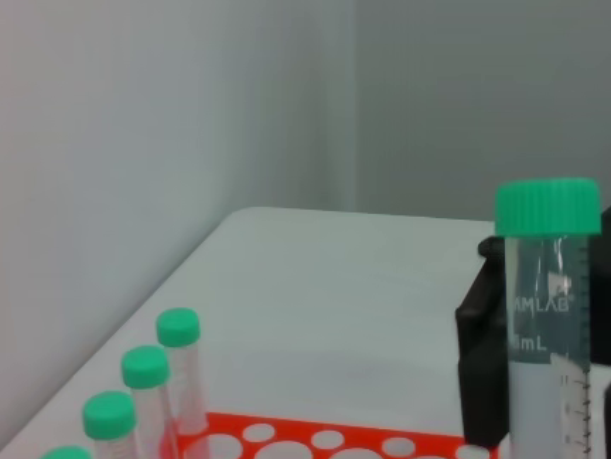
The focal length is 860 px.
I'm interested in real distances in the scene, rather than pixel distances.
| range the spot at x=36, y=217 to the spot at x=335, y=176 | 63.7 cm |
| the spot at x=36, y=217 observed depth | 53.7 cm |
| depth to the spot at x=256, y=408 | 53.8 cm |
